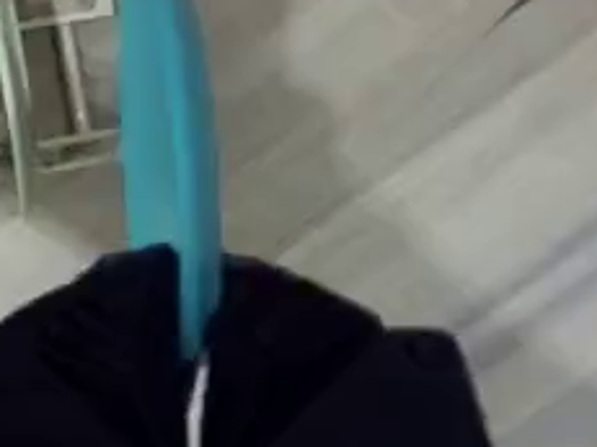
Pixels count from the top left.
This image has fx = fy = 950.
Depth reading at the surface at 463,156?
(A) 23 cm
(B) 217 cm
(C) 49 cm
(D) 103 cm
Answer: (C)
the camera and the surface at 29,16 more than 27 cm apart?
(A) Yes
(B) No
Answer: (A)
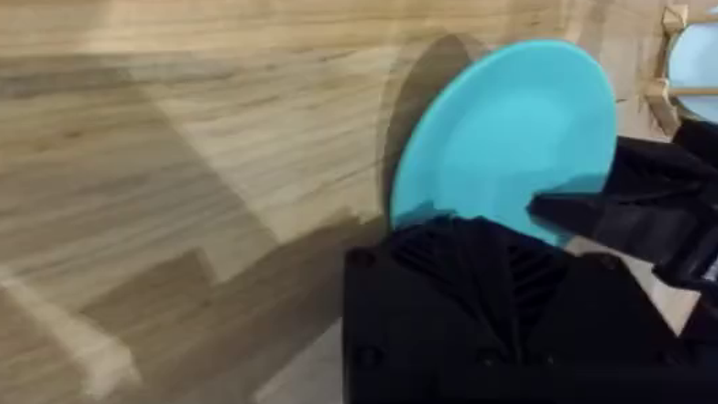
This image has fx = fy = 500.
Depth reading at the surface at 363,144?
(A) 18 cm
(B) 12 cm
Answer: (A)
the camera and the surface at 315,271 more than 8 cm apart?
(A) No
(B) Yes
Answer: (B)
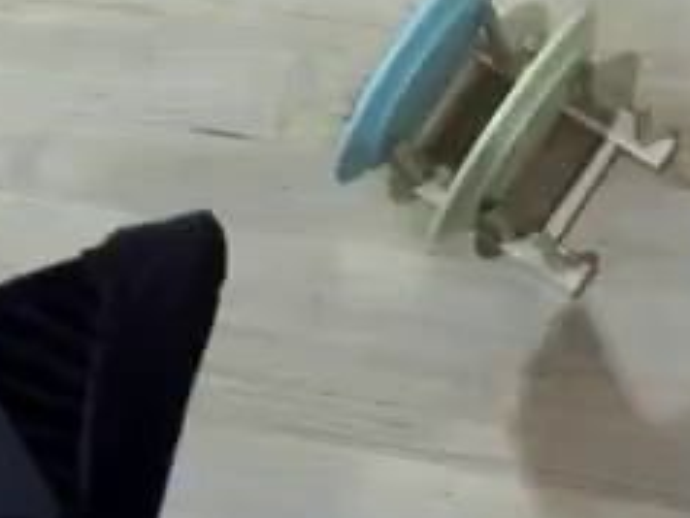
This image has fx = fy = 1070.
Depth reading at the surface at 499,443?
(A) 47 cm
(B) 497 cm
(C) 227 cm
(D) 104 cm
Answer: (A)
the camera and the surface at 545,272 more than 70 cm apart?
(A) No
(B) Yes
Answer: (A)
